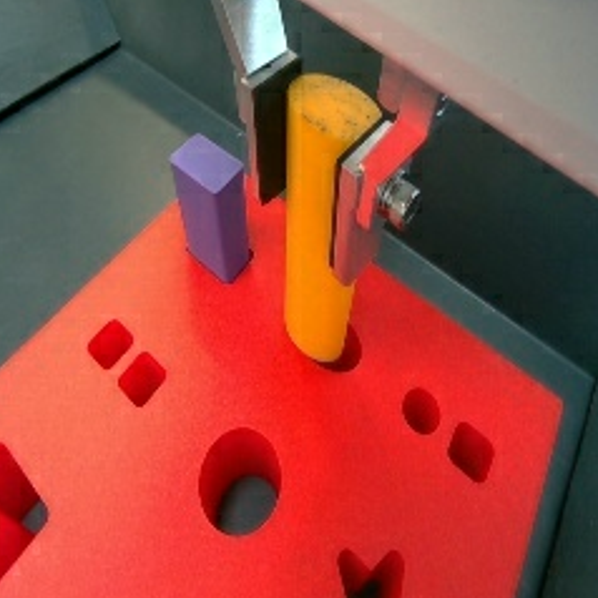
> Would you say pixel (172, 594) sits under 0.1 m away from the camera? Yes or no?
No.
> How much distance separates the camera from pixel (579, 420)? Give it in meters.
About 0.241 m from the camera.
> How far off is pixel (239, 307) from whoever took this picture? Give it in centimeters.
It's roughly 21.3 cm from the lens.
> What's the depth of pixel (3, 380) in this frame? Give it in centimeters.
18.8 cm or so.
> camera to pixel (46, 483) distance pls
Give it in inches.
6.6 in from the camera.
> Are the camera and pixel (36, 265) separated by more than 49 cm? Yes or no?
No.
